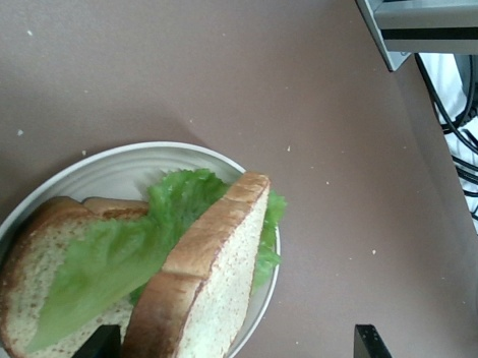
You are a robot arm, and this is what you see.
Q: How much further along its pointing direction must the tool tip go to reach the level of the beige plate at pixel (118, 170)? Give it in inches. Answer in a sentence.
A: To be level with the beige plate at pixel (118, 170), the gripper must still advance 2.8 inches.
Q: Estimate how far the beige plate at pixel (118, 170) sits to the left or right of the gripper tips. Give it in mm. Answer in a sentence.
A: Laterally, the beige plate at pixel (118, 170) lies away from the gripper tips by 75 millimeters left.
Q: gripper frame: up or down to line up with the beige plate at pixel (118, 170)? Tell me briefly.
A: The gripper should go up.
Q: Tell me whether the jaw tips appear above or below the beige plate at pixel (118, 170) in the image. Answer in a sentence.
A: In the image, the jaw tips are below the beige plate at pixel (118, 170).
